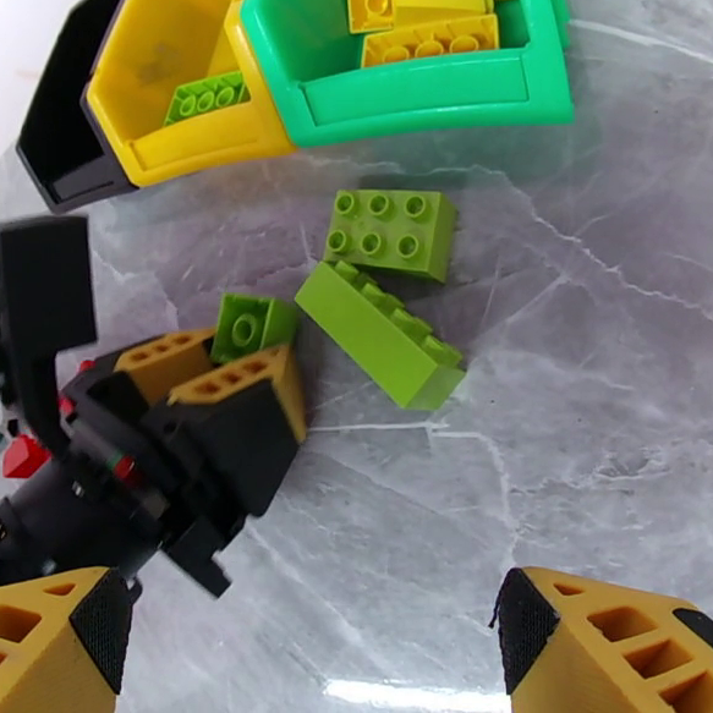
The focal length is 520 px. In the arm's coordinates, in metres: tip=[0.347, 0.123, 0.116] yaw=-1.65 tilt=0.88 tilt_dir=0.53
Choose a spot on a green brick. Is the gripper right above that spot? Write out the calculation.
Green brick: pixel (399, 231)
Spot straight below the gripper: (483, 523)
Gap right in the picture: about -0.020 m
Gap up in the picture: about 0.110 m
Picture right, in the arm's axes = (cos(yaw), sin(yaw)) = (cos(-1.65), sin(-1.65)) = (-0.079, -0.997)
Picture up, in the arm's axes = (-sin(yaw), cos(yaw)) = (0.997, -0.079)
Move = gap right * picture right + gap up * picture up = -0.020 * (-0.079, -0.997) + 0.110 * (0.997, -0.079) = (0.111, 0.011) m
New position = tip + move = (0.347, 0.123) + (0.111, 0.011) = (0.458, 0.134) m
Length of the move = sqrt(0.111^2 + 0.011^2) = 0.112 m
Lined up (within 0.02 m)? 0.112 >= 0.02, so no
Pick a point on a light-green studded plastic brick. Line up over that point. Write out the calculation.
Light-green studded plastic brick: pixel (253, 324)
Spot straight below the gripper: (483, 523)
Gap right in the picture: about -0.089 m
Gap up in the picture: about 0.083 m
Picture right, in the arm's axes = (cos(yaw), sin(yaw)) = (cos(-1.65), sin(-1.65)) = (-0.079, -0.997)
Picture up, in the arm's axes = (-sin(yaw), cos(yaw)) = (0.997, -0.079)
Move = gap right * picture right + gap up * picture up = -0.089 * (-0.079, -0.997) + 0.083 * (0.997, -0.079) = (0.090, 0.082) m
New position = tip + move = (0.347, 0.123) + (0.090, 0.082) = (0.437, 0.205) m
Length of the move = sqrt(0.090^2 + 0.082^2) = 0.122 m
Lined up already (within 0.02 m)? 0.122 >= 0.02, so no
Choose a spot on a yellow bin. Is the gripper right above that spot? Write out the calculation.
Yellow bin: pixel (179, 32)
Spot straight below the gripper: (483, 523)
Gap right in the picture: about -0.148 m
Gap up in the picture: about 0.287 m
Picture right, in the arm's axes = (cos(yaw), sin(yaw)) = (cos(-1.65), sin(-1.65)) = (-0.079, -0.997)
Picture up, in the arm's axes = (-sin(yaw), cos(yaw)) = (0.997, -0.079)
Move = gap right * picture right + gap up * picture up = -0.148 * (-0.079, -0.997) + 0.287 * (0.997, -0.079) = (0.298, 0.125) m
New position = tip + move = (0.347, 0.123) + (0.298, 0.125) = (0.645, 0.248) m
Length of the move = sqrt(0.298^2 + 0.125^2) = 0.323 m
Lined up (within 0.02 m)? 0.323 >= 0.02, so no
